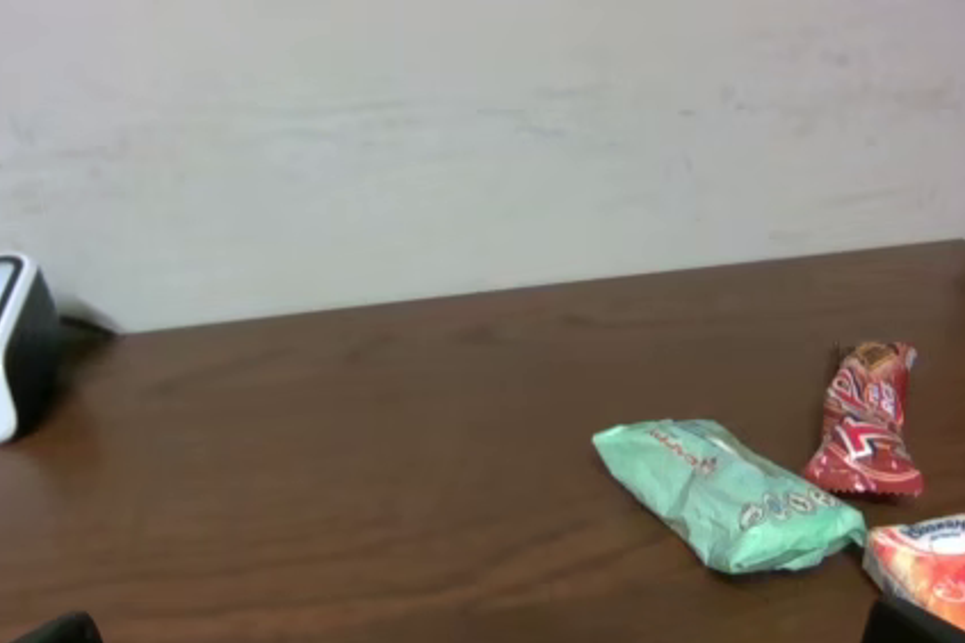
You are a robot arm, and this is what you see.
The direct distance between the red candy bar at (858, 464) and the green packet at (758, 523) works out to 8 cm.
Tip to tip, the green packet at (758, 523) measures about 12 cm.
